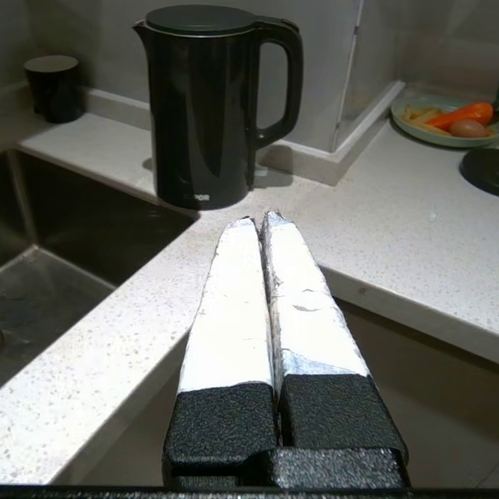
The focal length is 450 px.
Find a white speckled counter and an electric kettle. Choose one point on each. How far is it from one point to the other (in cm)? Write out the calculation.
White speckled counter: at (398, 243), depth: about 56.0 cm
Electric kettle: at (211, 104), depth: about 50.9 cm
Offset in the image plane: about 28.0 cm
Depth offset = 56.0 - 50.9 = 5.1 cm
Straight-line distance = sqrt(offset in the image plane^2 + depth offset^2) = sqrt(28.0^2 + 5.1^2) = 28.5 cm
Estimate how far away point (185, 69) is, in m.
0.481
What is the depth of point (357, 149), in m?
0.694
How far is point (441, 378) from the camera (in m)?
0.522
